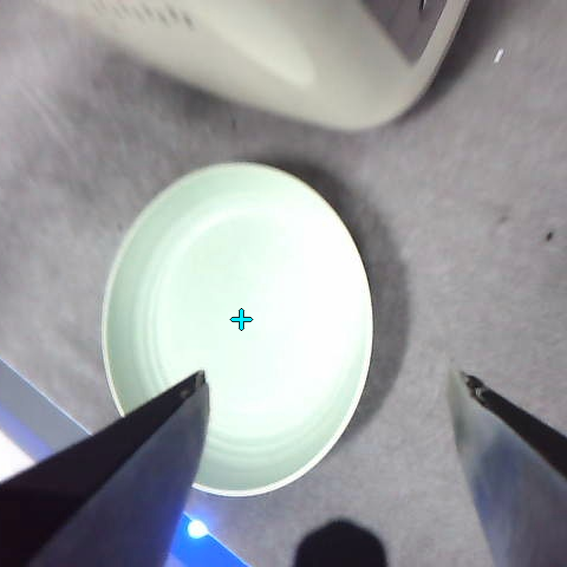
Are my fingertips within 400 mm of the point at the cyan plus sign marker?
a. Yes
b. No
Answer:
a.
